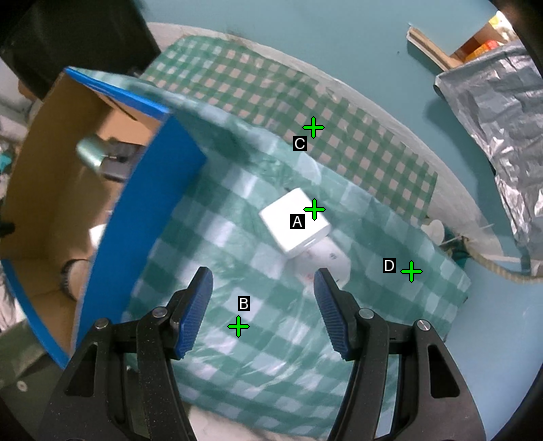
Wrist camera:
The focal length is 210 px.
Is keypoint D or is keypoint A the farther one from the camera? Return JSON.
{"value": "keypoint D"}
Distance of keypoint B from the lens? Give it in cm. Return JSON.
{"value_cm": 22.3}
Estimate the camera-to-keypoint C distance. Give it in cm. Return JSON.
{"value_cm": 57.0}
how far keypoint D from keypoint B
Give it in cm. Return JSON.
{"value_cm": 23.8}
